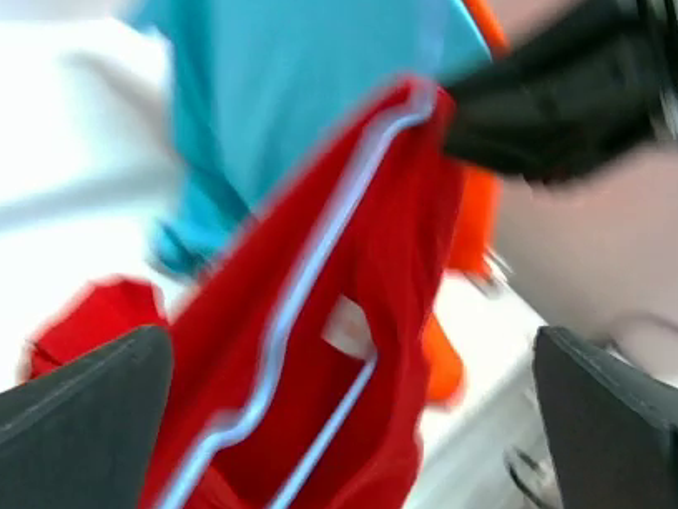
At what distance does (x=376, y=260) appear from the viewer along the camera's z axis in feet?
0.972

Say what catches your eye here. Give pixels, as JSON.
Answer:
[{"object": "hanger", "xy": [313, 252]}]

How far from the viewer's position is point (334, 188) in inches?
11.29

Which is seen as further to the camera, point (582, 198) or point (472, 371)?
point (582, 198)

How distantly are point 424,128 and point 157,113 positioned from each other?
0.596m

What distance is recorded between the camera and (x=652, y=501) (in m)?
0.087

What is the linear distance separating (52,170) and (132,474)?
62.1 centimetres

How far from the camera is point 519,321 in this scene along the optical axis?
845 mm

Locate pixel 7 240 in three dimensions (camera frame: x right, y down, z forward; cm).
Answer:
(-29.9, -1.3, 60.0)

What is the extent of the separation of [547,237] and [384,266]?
62.6 cm

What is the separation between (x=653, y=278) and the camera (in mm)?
802

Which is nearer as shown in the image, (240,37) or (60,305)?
(60,305)

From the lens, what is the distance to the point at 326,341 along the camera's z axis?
31.2 cm

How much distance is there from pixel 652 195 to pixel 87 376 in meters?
0.783

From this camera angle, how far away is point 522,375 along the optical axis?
2.559 ft

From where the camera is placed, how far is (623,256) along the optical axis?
0.815 m

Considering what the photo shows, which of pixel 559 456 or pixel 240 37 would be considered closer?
pixel 559 456

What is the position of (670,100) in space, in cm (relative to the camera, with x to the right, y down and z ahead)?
(13.6, -6.3, 25.9)
